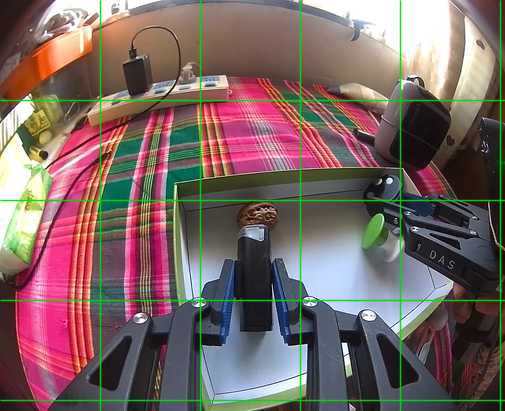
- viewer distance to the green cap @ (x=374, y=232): 13.4 cm
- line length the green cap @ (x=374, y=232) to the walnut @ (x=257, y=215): 9.6 cm
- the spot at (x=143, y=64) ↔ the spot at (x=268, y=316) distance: 35.0 cm
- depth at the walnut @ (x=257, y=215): 13.3 cm
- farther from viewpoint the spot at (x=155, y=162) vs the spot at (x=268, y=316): the spot at (x=155, y=162)
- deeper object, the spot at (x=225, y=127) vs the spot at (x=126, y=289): the spot at (x=225, y=127)
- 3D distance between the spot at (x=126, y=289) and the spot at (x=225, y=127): 20.6 cm
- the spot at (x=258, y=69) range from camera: 38.9 cm
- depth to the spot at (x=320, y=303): 7.5 cm
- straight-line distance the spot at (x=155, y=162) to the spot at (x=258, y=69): 38.9 cm
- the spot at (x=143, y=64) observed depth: 19.5 cm
